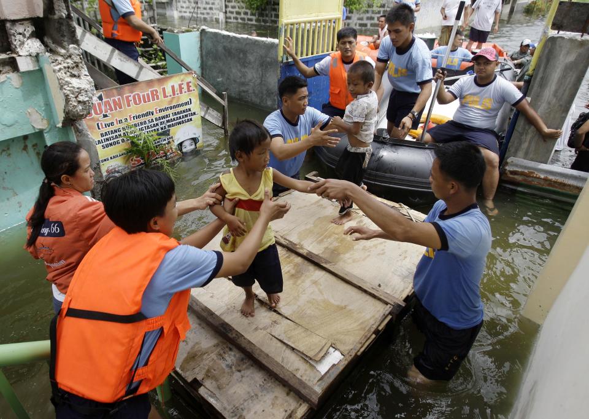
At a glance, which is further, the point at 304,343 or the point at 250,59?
the point at 250,59

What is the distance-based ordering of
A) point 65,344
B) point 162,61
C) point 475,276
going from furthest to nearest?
point 162,61
point 475,276
point 65,344

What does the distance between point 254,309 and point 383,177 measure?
10.3ft

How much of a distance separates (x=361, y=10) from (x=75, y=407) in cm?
1728

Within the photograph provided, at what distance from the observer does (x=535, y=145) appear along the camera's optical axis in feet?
18.7

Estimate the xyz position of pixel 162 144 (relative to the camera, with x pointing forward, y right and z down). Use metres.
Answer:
(6.04, -2.21, -1.09)

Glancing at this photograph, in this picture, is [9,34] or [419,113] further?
[419,113]

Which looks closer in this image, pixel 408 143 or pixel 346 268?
pixel 346 268

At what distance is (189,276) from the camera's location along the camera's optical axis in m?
1.64

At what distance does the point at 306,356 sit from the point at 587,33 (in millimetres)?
5670

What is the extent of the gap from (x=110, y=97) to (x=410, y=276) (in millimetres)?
4606

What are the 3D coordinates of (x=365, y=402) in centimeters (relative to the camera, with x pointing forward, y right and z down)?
(288, 57, 153)

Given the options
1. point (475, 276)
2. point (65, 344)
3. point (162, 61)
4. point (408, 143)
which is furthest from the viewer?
point (162, 61)

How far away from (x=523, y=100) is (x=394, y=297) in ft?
12.9

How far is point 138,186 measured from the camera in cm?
158

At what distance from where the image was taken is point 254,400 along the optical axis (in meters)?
2.33

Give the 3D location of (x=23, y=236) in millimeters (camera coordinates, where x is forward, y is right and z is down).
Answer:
(4215, -3161, 311)

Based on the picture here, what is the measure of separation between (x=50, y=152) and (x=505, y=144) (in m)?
6.27

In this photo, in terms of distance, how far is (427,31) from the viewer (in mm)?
20188

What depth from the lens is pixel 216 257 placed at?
69.7 inches

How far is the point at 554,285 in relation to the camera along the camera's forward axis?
10.8 feet

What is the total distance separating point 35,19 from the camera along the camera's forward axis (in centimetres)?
354

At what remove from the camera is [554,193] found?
18.7 ft
